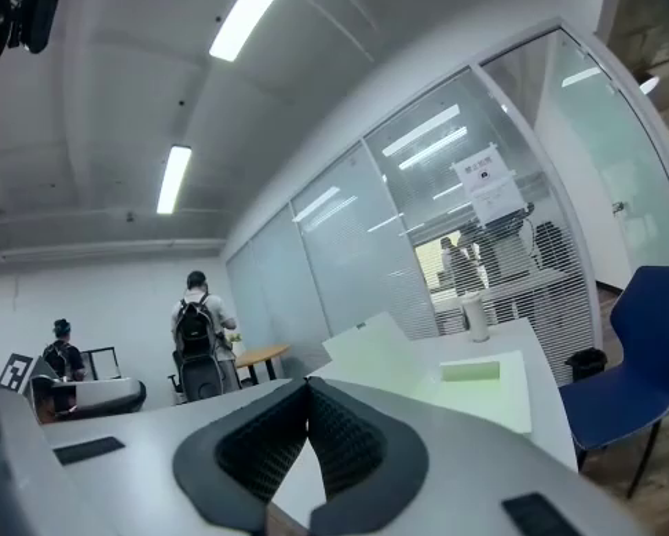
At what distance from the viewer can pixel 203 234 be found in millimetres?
3696

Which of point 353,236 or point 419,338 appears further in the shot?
point 353,236

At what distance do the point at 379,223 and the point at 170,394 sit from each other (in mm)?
3779

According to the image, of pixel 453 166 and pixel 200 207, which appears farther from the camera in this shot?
pixel 200 207

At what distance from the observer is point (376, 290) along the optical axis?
5.801ft

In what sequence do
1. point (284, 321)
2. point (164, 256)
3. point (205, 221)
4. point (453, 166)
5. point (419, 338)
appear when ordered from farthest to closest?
point (205, 221) > point (164, 256) > point (284, 321) > point (419, 338) > point (453, 166)

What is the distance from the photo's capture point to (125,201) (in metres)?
2.415

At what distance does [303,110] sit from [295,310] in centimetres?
239.5

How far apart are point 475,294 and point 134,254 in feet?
14.569

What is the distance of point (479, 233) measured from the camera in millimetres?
1257

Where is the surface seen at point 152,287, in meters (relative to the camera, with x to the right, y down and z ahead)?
(-3.051, 0.308, 2.705)

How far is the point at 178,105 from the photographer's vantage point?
5.456 feet

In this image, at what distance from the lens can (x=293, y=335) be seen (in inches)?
98.17

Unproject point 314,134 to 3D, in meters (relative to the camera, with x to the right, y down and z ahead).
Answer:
(-0.185, -1.454, 2.040)

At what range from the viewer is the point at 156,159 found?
2.129 meters

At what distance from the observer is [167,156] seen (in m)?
2.189

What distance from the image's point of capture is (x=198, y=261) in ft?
11.209

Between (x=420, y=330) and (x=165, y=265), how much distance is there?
3949 millimetres

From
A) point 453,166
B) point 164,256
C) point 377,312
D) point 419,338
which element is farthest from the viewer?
point 164,256

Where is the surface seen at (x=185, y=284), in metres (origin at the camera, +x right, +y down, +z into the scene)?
(-2.634, 0.282, 3.109)

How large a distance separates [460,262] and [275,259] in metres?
2.045

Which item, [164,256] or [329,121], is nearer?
[329,121]

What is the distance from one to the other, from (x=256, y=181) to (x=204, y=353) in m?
2.419
